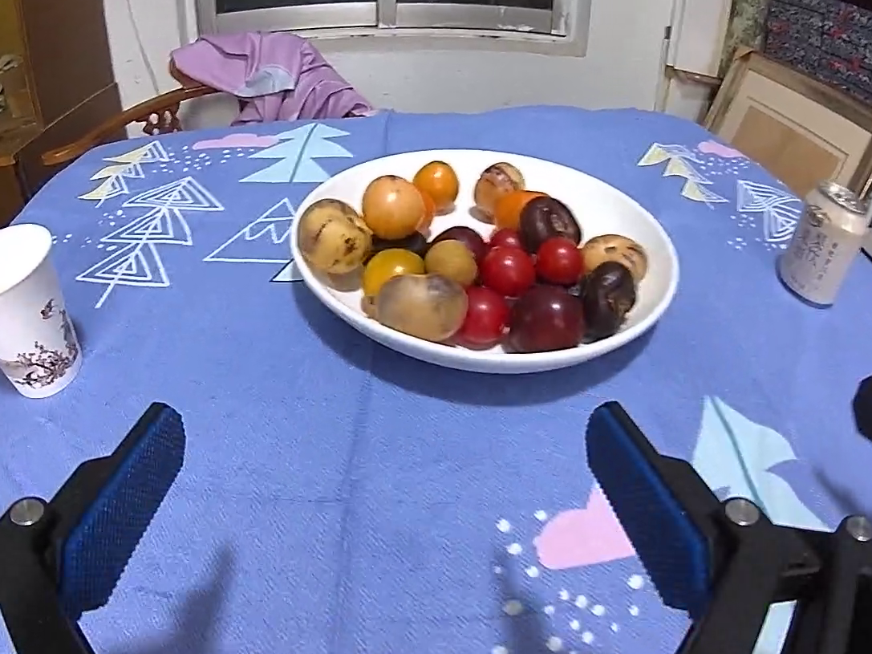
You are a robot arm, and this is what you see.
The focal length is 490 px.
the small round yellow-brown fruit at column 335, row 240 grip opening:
42 millimeters
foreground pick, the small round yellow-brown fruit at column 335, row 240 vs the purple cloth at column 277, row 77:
the small round yellow-brown fruit
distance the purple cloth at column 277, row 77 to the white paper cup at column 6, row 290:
914 millimeters
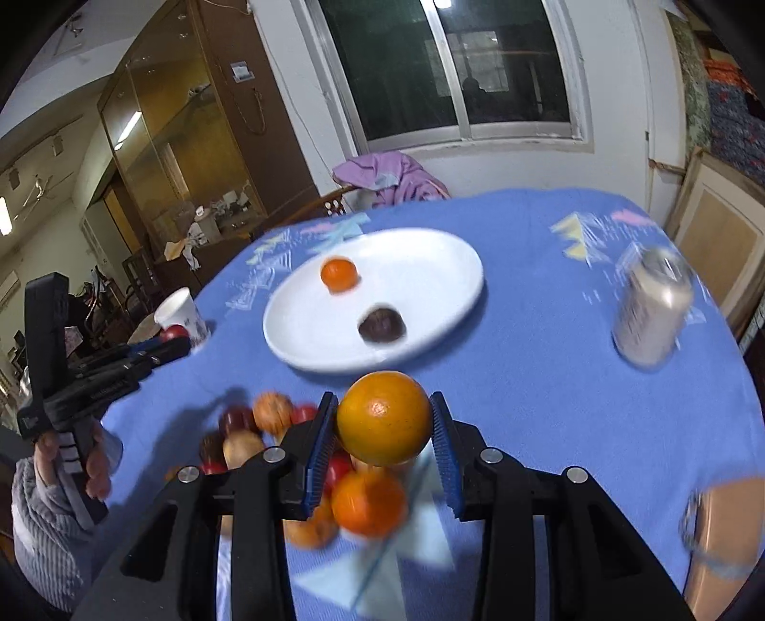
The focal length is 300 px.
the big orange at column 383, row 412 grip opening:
35 millimeters
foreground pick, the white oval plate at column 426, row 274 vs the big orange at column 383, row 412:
the big orange
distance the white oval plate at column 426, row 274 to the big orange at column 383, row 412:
282 millimeters
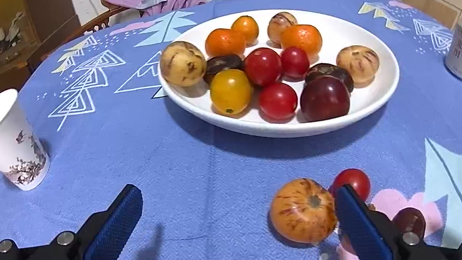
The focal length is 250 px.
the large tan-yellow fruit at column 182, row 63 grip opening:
42 millimeters
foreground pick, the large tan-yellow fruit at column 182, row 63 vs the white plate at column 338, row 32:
the large tan-yellow fruit
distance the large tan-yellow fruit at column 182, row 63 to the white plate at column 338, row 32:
219 millimeters
